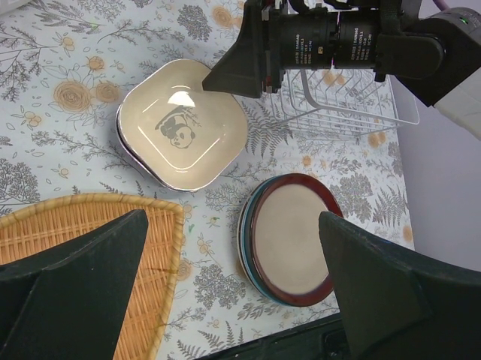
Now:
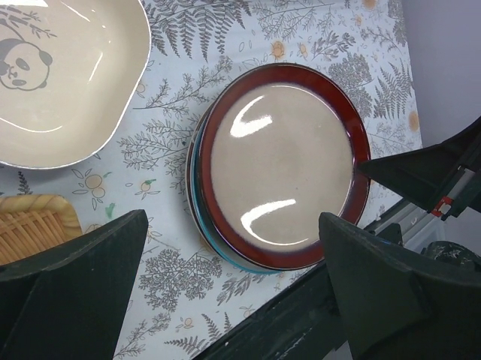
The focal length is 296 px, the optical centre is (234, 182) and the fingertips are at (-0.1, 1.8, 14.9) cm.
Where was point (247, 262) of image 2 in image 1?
[267, 289]
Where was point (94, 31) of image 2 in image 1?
[218, 127]
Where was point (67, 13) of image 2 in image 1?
[208, 117]
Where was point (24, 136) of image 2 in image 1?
[170, 168]
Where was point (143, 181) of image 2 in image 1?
[212, 217]
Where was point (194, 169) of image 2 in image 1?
[245, 218]
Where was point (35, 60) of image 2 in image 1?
[188, 135]
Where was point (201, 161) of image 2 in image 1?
[252, 215]
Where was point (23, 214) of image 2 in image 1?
[159, 210]
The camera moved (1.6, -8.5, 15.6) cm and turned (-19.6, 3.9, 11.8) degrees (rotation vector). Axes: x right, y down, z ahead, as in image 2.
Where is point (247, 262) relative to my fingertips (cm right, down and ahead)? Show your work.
Match in image 1: (267, 289)
Lens distortion: small
With the camera's turn undone = (267, 289) rotated by (19.6, -3.9, -11.8) degrees = (255, 177)
Parallax in y = 177 - 262 = -85 px
Pixels from centre = 177 - 182 = -5 px
Depth = (focal length × move down - pixels from centre × move ahead) / parallax = (296 × (-8.5) - (-5) × 15.6) / (-85) = (-2516 - (-78)) / (-85) = -2438 / (-85) = 28.7 cm
Right of the camera = (x - centre x) × depth / focal length = (247 - 234) × 28.7 / 296 = 1.3 cm
Down from the camera = (y - centre y) × depth / focal length = (262 - 182) × 28.7 / 296 = 7.8 cm
From the fingertips = (right, down, depth) - fingertips = (1.3, 7.8, 28.7) - (-0.1, 1.8, 14.9) = (1.4, 6.0, 13.8) cm
Between the fingers? no
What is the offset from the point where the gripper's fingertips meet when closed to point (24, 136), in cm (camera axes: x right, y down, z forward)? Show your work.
Match in image 1: (170, 168)
Lens distortion: small
With the camera's turn undone = (170, 168) rotated by (19.6, -3.9, -11.8) degrees = (130, 78)
Parallax in x = 130 - 24 = 106 px
Pixels from centre = 130 - 234 = -104 px
Depth = (focal length × move right - pixels from centre × move ahead) / parallax = (296 × 1.6 - (-104) × 15.6) / 106 = (473.6 - (-1622.4)) / 106 = 2096 / 106 = 19.8 cm
Right of the camera ≈ -14.3 cm
Down from the camera ≈ -3.1 cm
From the fingertips = (right, down, depth) - fingertips = (-14.3, -3.1, 19.8) - (-0.1, 1.8, 14.9) = (-14.2, -4.9, 4.9) cm
Between the fingers? no
